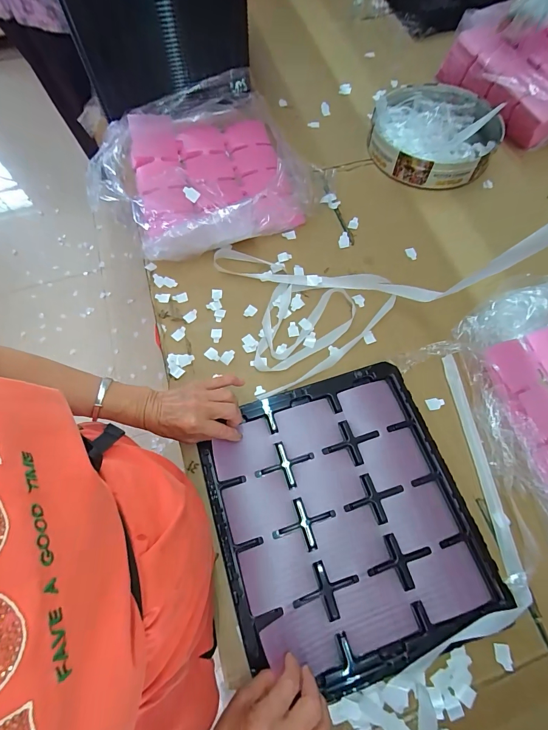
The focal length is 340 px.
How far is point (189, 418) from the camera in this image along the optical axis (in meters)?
0.439

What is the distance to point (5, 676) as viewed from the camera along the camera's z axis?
126 millimetres

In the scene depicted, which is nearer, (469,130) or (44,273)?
(469,130)

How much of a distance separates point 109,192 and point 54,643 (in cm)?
74.6

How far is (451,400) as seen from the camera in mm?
541

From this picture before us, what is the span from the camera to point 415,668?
15.68 inches

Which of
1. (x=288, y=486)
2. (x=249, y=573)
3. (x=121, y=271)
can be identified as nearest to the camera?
(x=249, y=573)

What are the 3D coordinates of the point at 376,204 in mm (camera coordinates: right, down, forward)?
(227, -355, 756)

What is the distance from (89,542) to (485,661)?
505 millimetres

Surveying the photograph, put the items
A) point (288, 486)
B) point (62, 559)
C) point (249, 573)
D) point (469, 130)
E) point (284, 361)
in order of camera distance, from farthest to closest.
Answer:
point (469, 130) > point (284, 361) > point (288, 486) > point (249, 573) > point (62, 559)

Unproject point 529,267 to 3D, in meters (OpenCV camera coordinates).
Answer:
(0.445, -0.170, 0.593)

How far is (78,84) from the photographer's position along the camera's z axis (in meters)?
1.184

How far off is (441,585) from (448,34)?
135.9 cm

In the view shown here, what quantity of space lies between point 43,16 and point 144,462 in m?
1.535

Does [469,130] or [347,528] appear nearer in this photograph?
[347,528]

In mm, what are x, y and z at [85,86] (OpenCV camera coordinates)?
(-656, -972, 1188)

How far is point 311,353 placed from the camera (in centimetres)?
57.6

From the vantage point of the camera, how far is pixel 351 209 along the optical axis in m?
0.764

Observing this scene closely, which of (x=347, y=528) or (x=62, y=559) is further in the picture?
(x=347, y=528)

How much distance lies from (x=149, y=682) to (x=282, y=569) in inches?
8.42

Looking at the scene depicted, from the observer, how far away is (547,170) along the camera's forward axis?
70.6cm

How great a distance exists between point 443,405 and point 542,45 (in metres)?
0.959

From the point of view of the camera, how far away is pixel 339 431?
518 mm
